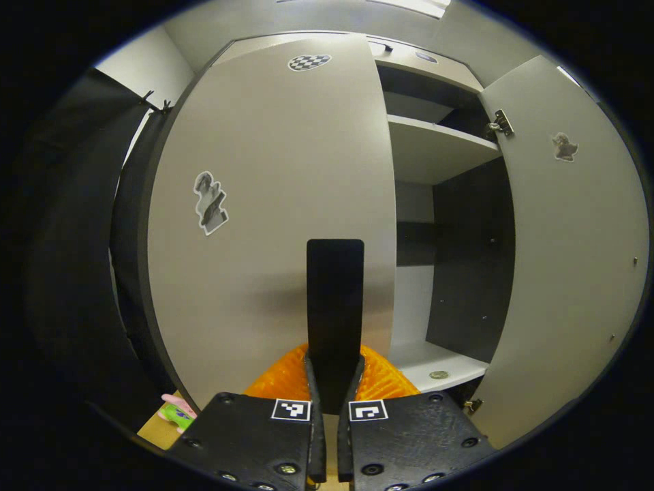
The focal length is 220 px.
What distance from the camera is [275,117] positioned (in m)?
0.18

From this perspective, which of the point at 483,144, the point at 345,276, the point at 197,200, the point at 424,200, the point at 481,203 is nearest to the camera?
the point at 345,276

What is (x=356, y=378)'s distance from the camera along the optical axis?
3.62 inches

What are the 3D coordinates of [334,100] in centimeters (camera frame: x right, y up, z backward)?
(0.5, 17.9, -18.8)

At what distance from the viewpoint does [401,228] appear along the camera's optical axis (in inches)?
19.40

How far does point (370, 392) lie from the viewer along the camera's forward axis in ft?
0.26

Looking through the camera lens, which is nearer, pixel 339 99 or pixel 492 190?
pixel 339 99

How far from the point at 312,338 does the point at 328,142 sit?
0.18m

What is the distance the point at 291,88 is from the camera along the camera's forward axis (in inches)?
7.26

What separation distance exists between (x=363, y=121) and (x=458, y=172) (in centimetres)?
29.3

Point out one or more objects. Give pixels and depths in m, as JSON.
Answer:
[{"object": "cabinet", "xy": [428, 153], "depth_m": 0.303}]

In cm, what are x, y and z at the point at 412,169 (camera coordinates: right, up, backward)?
(16.9, 17.4, -38.8)

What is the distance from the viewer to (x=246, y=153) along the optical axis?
0.18 metres

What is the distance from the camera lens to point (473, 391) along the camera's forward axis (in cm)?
25.0

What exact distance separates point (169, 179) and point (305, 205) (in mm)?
149

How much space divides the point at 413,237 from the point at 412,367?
33.6 cm

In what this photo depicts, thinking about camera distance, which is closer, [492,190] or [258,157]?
[258,157]

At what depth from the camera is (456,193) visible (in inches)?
15.61
